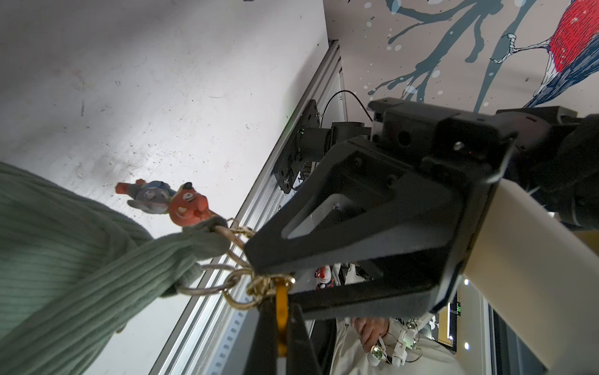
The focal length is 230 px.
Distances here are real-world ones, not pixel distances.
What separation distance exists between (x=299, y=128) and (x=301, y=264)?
15.20 inches

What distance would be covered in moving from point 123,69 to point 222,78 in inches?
4.40

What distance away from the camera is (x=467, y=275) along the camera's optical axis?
12.3 centimetres

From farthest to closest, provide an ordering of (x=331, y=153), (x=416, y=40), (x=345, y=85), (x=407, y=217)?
1. (x=345, y=85)
2. (x=416, y=40)
3. (x=331, y=153)
4. (x=407, y=217)

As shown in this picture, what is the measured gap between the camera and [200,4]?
0.747ft

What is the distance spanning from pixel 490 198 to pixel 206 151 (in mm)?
249

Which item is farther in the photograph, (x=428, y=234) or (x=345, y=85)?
(x=345, y=85)

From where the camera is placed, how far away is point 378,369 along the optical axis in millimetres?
857

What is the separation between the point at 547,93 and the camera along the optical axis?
0.55 m

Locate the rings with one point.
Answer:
[237, 284]

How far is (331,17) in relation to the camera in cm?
57.9

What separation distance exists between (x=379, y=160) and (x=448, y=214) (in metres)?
0.04

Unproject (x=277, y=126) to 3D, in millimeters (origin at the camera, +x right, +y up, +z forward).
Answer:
(-39, 98, 399)

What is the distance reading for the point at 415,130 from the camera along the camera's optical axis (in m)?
0.11

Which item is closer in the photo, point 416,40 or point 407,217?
point 407,217

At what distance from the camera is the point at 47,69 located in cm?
13.4

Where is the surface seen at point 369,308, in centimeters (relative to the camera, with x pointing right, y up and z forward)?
(3.0, -4.9, 10.6)

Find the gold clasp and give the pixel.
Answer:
(281, 323)

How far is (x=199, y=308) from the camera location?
0.30 meters
